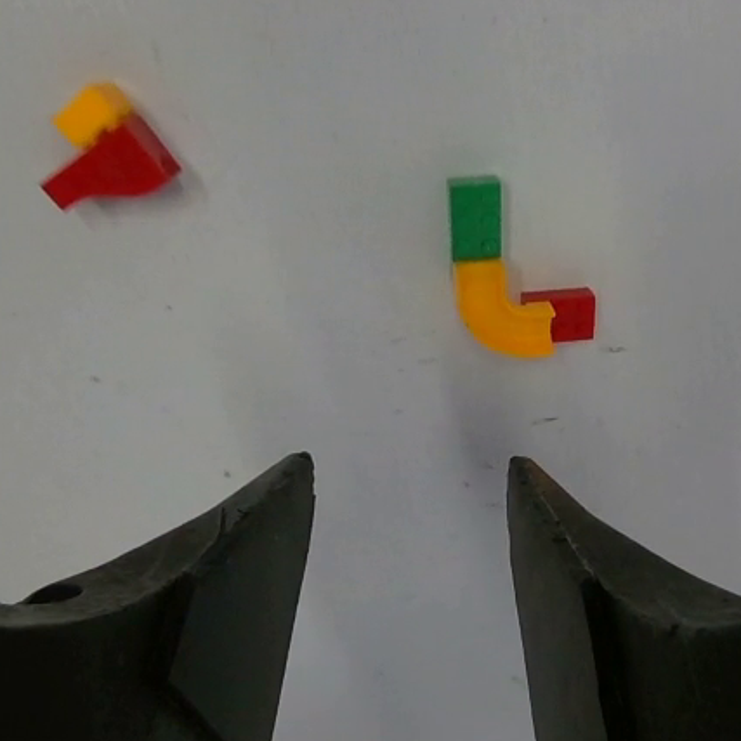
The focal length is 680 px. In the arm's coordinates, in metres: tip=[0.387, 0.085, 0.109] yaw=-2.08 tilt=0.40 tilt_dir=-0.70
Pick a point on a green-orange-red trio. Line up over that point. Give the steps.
Green-orange-red trio: pixel (488, 316)
Spot straight below the gripper: (396, 311)
Offset right in the image ≈ 0.029 m
Offset up in the image ≈ 0.004 m
Image right, in the arm's axes = (cos(yaw), sin(yaw)) = (cos(-2.08), sin(-2.08)) = (-0.487, -0.873)
Image up, in the arm's axes = (-sin(yaw), cos(yaw)) = (0.873, -0.487)
Move = offset right · image right + offset up · image up = 0.029 · (-0.487, -0.873) + 0.004 · (0.873, -0.487) = (-0.011, -0.027) m
Goal = tip + move = (0.387, 0.085) + (-0.011, -0.027) = (0.376, 0.058) m
Length of the move = √((-0.011)² + (-0.027)²) = 0.029 m
Lined up already (within 0.02 m)? 0.029 ≥ 0.02, so no
